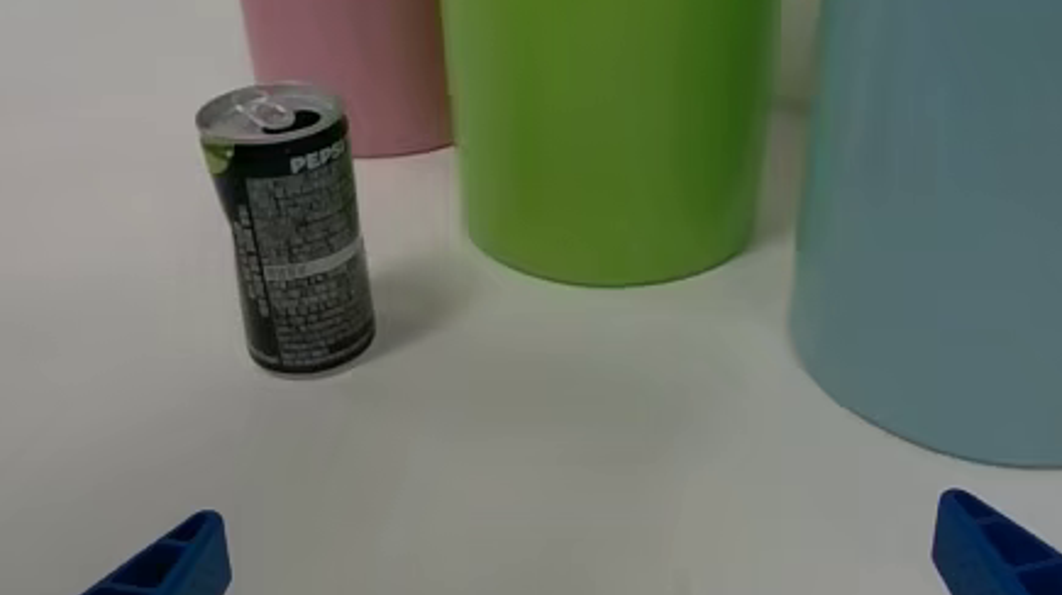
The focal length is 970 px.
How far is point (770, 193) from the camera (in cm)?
51.0
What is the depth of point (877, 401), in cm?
34.8
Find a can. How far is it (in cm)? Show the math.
Location: (289, 228)
Edges: (261, 83), (329, 370)
Span in pixels = sqrt((329 - 261)**2 + (370 - 83)**2) = 295 px
Physical span ~ 11.3 cm
Distance = focal length * physical span / span in pixels = 970 * 11.3 / 295 = 37.2 cm
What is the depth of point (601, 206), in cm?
41.5
